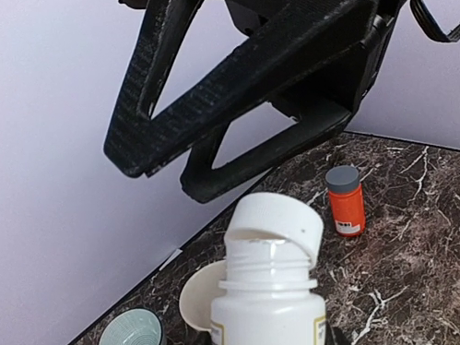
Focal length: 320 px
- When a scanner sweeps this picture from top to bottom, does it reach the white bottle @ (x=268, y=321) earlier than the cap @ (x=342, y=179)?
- No
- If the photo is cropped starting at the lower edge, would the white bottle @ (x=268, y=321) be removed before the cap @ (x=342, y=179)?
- Yes
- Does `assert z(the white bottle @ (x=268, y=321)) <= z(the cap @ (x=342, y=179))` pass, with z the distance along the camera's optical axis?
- Yes
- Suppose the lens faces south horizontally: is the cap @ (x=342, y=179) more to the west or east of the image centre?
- West
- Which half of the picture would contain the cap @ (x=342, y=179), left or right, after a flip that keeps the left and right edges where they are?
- Right
